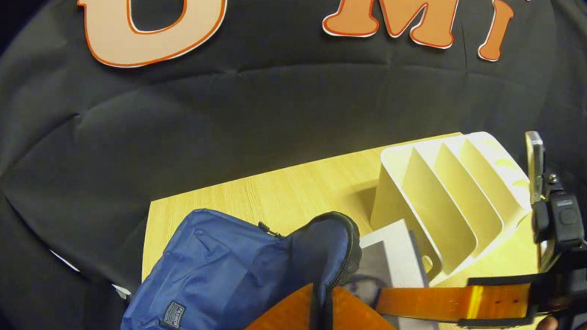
> Which is farther away in this picture, pixel x=126, y=179 or pixel x=445, y=131? Reply in plain English.
Between pixel x=126, y=179 and pixel x=445, y=131, the more distant from the lens is pixel x=445, y=131.
> I need to know: is pixel x=261, y=146 nearer the camera than pixel x=177, y=320 is? Answer yes or no.
no
> Figure out whether pixel x=158, y=301 or pixel x=289, y=68 is nearer the camera. Reply in plain English.
Measured from the camera, the closer of pixel x=289, y=68 and pixel x=158, y=301 is pixel x=158, y=301.
> Does pixel x=209, y=300 fall at a range of less than 620 mm from the camera? Answer yes or no.
yes
